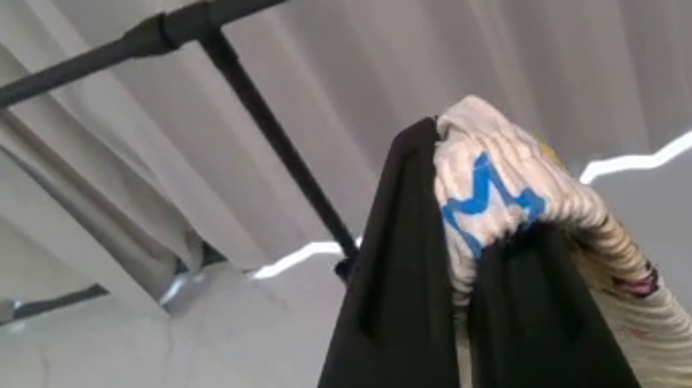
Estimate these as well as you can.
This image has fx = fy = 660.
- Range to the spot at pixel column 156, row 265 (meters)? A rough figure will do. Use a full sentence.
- The spot at pixel column 156, row 265 has a depth from the camera of 1.96 meters.
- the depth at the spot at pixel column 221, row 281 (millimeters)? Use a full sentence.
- The range from the camera to the spot at pixel column 221, row 281 is 1941 millimeters.
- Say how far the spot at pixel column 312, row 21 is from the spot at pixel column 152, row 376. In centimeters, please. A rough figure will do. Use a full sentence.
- As the crow flies, the spot at pixel column 312, row 21 to the spot at pixel column 152, row 376 is 108 centimeters.
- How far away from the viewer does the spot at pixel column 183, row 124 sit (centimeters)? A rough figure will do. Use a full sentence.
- The z-distance from the camera to the spot at pixel column 183, row 124 is 158 centimeters.
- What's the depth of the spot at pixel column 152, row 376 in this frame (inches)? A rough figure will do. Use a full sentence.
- The depth of the spot at pixel column 152, row 376 is 73 inches.
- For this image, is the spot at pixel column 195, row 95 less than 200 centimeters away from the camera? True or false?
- True
